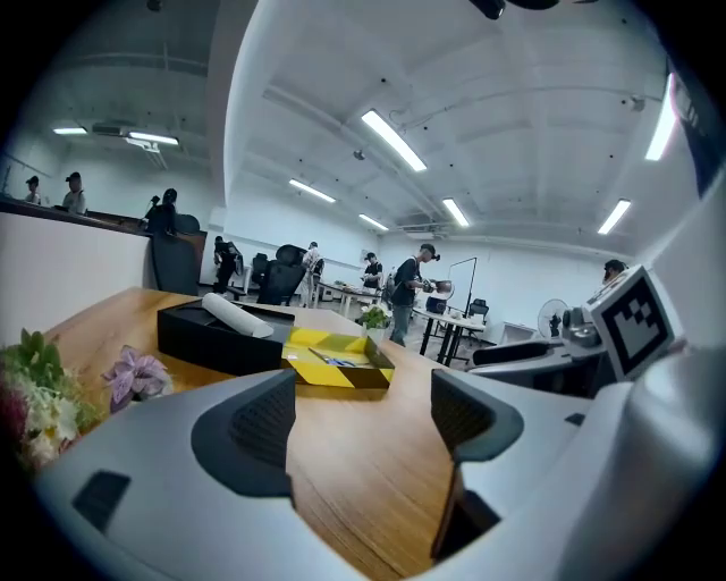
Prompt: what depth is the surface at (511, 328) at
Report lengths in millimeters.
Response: about 3494 millimeters

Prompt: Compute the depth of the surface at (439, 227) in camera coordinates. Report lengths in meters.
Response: about 5.012 meters

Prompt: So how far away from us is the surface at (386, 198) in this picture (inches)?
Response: about 178.6 inches

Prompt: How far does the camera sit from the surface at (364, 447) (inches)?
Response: about 7.0 inches

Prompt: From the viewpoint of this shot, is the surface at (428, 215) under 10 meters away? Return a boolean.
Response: true

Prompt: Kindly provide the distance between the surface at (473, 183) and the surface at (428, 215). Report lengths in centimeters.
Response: about 166.0 centimeters

